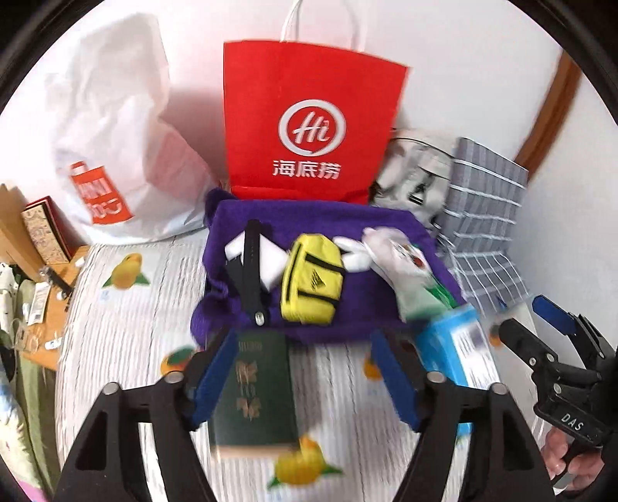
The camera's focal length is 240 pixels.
Were the two exactly the same model, which would appear bigger in this gripper's view, the black strap located at (x=251, y=266) or the dark green booklet located at (x=257, y=394)?
=> The dark green booklet
Moving straight at a fixed speed, which of the black strap located at (x=251, y=266) or the dark green booklet located at (x=257, y=394) would take the camera fewer seconds to touch?
=> The dark green booklet
With sorted(objs, key=lambda o: -o.x), would the fruit-printed striped cover located at (x=127, y=328) appear after or before a detection at the image's centre column?
=> After
